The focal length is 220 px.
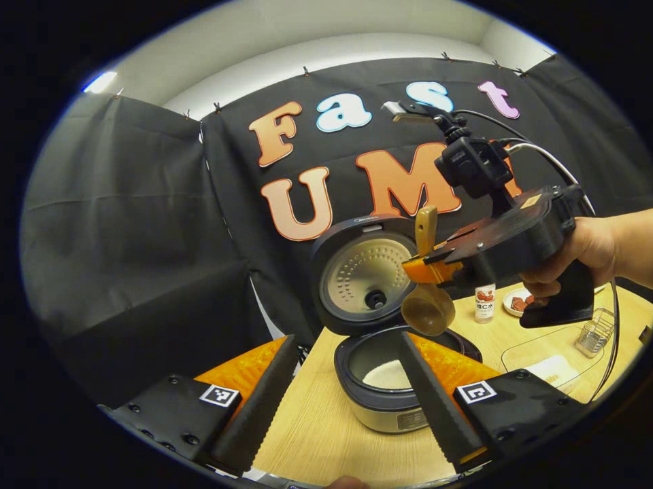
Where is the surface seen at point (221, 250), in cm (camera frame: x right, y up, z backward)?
(-48.6, -2.9, -92.2)

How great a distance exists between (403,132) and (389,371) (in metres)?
0.871

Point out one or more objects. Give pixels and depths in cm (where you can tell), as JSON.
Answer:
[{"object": "wooden spoon", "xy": [428, 310]}, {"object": "small bottle", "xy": [484, 303], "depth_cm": 49.6}, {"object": "small wire holder", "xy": [594, 333]}, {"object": "rice cooker", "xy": [381, 401], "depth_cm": 21.5}]

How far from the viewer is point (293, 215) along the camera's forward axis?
0.909 meters

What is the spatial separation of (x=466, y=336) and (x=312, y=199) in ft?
2.584

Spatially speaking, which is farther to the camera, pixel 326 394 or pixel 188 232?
pixel 188 232

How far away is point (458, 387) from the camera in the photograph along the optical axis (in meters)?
0.059

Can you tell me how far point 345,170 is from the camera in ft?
2.606

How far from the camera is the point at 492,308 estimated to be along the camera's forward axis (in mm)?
490

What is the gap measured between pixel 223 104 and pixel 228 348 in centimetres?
144.2

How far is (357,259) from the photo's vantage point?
1.210ft

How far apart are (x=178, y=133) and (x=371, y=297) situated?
48.27 inches

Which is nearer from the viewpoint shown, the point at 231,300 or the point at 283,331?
the point at 231,300

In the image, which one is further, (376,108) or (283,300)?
(283,300)

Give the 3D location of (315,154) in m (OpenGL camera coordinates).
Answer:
(-0.048, 0.416, -0.817)

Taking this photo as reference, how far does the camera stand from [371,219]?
0.333m

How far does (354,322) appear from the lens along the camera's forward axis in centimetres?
41.0

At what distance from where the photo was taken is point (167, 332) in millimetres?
527
